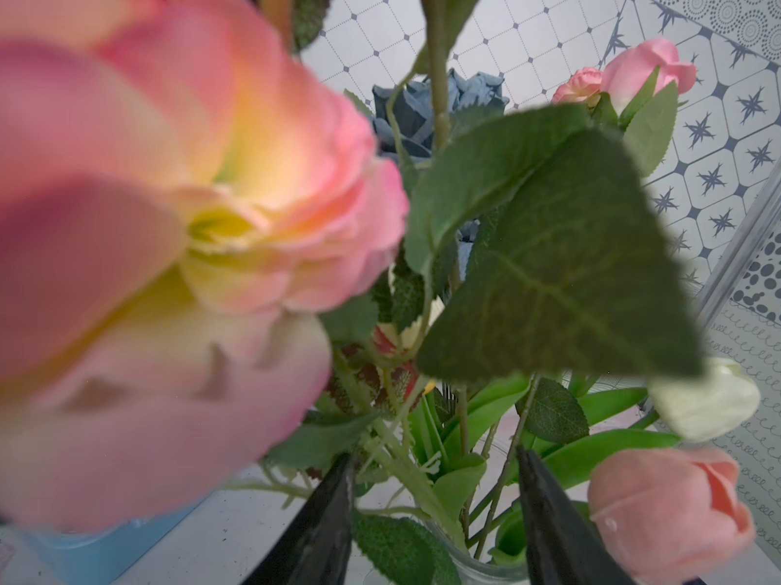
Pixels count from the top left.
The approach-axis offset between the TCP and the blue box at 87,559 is 6 cm.
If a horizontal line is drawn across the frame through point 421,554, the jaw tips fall above it.
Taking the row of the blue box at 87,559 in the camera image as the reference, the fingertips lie above it.
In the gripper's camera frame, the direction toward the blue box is down.
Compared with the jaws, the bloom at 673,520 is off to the right.
